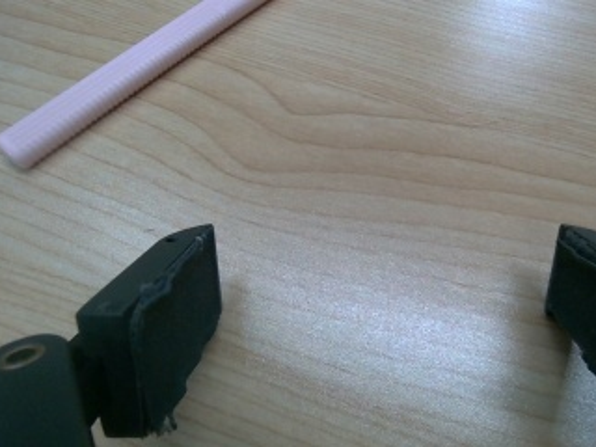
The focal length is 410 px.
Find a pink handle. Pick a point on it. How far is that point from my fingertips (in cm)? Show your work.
Where the fingertips would meet: at (379, 246), depth ≈ 11.2 cm
Pink handle: at (47, 127), depth ≈ 12.3 cm
Ahead = object depth − fingertip depth = 12.3 − 11.2 = 1.1 cm
Right of the fingertips ≈ -10.1 cm
Down from the fingertips ≈ -3.6 cm
Distance = √(ahead² + right² + down²) = √(1.1² + (-10.1)² + (-3.6)²) = 10.8 cm
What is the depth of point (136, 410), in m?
0.061
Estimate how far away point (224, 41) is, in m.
0.151
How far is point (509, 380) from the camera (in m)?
0.095
